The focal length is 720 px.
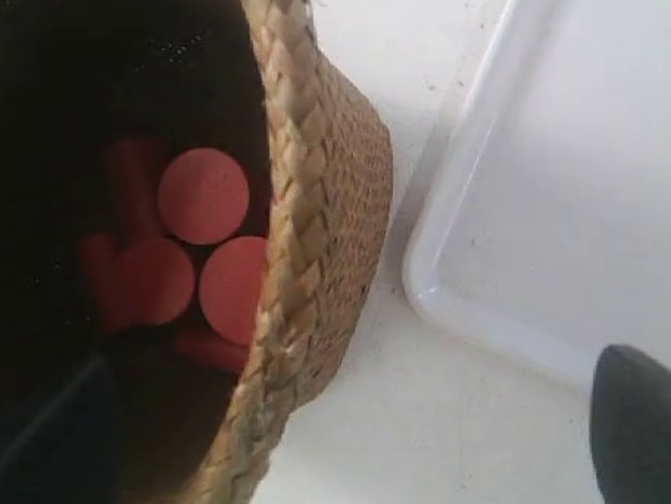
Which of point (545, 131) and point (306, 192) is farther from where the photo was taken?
point (545, 131)

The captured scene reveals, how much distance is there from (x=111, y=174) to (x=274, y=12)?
248 mm

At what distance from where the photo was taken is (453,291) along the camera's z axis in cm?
38.2

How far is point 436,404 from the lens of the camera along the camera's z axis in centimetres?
38.0

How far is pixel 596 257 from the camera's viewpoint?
1.211 ft

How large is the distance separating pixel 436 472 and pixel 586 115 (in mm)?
200

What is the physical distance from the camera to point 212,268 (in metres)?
0.342

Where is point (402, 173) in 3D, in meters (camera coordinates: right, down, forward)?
(0.036, -0.043, 0.392)

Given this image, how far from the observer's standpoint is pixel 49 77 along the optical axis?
361 millimetres

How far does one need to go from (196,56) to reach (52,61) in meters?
0.078

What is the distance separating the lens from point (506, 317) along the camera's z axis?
1.233 feet

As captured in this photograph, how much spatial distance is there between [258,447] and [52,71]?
279 millimetres

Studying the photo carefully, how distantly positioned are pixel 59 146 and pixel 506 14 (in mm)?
250

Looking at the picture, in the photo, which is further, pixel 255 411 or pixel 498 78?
pixel 498 78

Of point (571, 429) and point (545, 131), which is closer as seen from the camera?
point (571, 429)

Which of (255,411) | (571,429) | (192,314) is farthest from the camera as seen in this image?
(192,314)

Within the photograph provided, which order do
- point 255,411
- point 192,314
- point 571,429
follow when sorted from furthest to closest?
point 192,314 → point 255,411 → point 571,429

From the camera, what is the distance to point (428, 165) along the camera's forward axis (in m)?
0.389

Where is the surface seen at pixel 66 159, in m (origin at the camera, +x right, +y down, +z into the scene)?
(-0.146, -0.050, 0.398)

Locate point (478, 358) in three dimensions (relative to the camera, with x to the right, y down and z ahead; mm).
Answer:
(75, 56, 377)

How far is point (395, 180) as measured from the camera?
391mm

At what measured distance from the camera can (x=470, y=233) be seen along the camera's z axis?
0.383 metres

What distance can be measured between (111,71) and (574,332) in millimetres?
281
